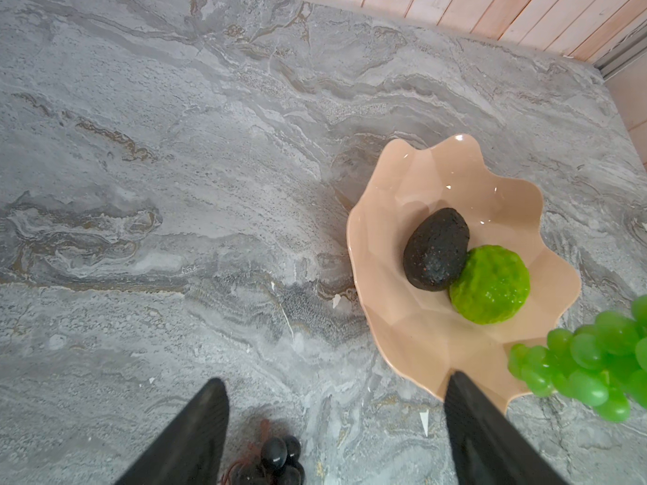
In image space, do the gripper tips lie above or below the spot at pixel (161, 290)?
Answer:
The gripper tips appear below the spot at pixel (161, 290) in the photo.
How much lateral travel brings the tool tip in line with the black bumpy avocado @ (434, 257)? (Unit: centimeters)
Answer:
Seen from the wrist camera, the black bumpy avocado @ (434, 257) is offset from the fingertips by 9.3 cm to the right.
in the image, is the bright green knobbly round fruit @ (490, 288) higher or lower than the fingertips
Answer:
In the image, the bright green knobbly round fruit @ (490, 288) appears higher than the fingertips.
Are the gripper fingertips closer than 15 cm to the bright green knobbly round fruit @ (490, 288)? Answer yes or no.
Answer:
No
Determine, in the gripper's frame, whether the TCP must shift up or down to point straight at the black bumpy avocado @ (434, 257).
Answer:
In the tool frame, pointing straight at the black bumpy avocado @ (434, 257) requires the gripper to move down.
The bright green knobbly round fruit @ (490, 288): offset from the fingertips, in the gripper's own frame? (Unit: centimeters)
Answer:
Measured from the fingertips in the end effector's frame, the bright green knobbly round fruit @ (490, 288) lies 14.2 cm to the right, 9.8 cm down and 16.3 cm forward.
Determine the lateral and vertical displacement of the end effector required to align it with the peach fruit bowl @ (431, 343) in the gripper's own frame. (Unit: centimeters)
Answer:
The alignment correction needed for the peach fruit bowl @ (431, 343) in the end effector's frame is 9.3 cm to the right and 15.1 cm down.
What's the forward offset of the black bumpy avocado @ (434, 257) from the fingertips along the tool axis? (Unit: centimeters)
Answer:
The forward offset of the black bumpy avocado @ (434, 257) from the gripper's fingertips along the gripper's axis is 18.0 cm.
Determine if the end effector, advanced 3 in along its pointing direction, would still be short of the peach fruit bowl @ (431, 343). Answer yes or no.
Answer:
Yes
